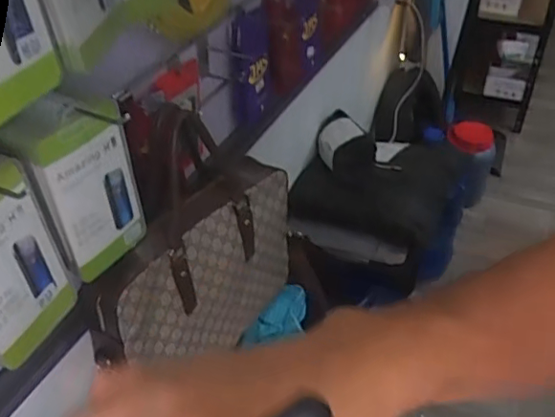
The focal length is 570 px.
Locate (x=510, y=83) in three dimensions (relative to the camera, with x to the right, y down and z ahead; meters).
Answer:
(0.947, -0.507, 2.318)

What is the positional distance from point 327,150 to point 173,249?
69.9 centimetres

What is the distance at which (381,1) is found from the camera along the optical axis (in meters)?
1.358

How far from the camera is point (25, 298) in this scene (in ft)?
1.549

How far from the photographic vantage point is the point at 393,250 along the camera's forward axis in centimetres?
124.9

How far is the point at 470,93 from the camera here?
2.178 metres

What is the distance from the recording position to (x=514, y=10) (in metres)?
2.100

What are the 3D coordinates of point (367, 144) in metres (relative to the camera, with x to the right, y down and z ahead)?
(0.209, -0.147, 1.316)

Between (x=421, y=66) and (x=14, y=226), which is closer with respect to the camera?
(x=14, y=226)

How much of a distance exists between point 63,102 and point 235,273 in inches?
15.72

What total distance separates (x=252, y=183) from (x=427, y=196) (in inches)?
26.71

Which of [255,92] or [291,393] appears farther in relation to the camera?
[255,92]

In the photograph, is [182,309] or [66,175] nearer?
[66,175]

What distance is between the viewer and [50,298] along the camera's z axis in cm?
50.2

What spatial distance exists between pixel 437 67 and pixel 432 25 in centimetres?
15.8

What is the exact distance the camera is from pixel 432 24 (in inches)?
68.32

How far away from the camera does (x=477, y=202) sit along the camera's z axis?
6.815 ft

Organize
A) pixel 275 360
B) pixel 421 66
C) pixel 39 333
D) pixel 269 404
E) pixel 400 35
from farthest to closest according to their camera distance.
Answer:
pixel 421 66 > pixel 400 35 > pixel 39 333 > pixel 275 360 > pixel 269 404

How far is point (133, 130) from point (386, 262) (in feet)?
2.384

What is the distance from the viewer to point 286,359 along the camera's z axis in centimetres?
24.8

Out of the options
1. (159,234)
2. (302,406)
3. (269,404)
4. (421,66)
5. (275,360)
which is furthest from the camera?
(421,66)

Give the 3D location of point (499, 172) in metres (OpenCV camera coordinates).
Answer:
(0.807, -0.131, 2.078)

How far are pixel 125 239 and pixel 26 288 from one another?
0.124 metres
